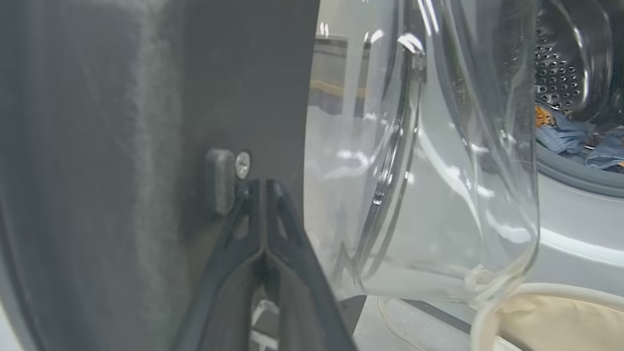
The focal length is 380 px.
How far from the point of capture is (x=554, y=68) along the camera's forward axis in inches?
28.90

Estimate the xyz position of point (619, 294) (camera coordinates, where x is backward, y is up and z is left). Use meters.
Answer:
(-0.467, -0.139, -0.360)

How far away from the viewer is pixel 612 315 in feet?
1.507

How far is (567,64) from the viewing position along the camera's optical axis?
0.718 meters

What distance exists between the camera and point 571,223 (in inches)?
19.05

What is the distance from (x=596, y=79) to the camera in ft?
2.291

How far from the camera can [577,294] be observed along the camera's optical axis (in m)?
0.469

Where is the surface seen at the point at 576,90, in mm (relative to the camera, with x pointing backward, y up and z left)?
(-727, 162, -496)

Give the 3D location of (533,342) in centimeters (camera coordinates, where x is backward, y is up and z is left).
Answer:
(-49.9, -20.8, -27.6)

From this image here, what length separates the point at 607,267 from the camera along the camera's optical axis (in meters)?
0.462

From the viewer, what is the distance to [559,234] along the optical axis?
496 mm

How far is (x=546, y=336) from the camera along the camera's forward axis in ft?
1.612
